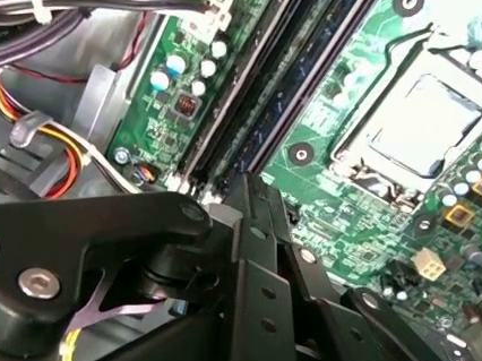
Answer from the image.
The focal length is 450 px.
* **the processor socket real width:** 2.0 inches
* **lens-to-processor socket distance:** 7.5 inches
